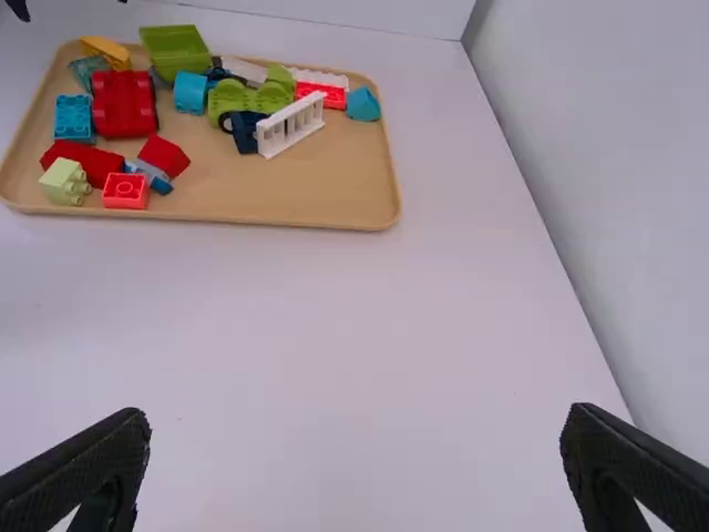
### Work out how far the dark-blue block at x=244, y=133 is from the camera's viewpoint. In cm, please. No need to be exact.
I'd estimate 45 centimeters.

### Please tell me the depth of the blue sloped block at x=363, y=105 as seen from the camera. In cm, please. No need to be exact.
Maybe 53 centimeters.

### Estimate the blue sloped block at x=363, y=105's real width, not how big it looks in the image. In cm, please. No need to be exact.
That'd be about 4 centimeters.

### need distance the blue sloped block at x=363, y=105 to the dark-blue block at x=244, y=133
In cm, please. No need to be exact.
Best guess: 16 centimeters.

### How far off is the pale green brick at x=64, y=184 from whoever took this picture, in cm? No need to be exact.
It's roughly 37 centimeters from the lens.

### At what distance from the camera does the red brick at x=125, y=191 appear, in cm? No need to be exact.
I'd say 40 centimeters.

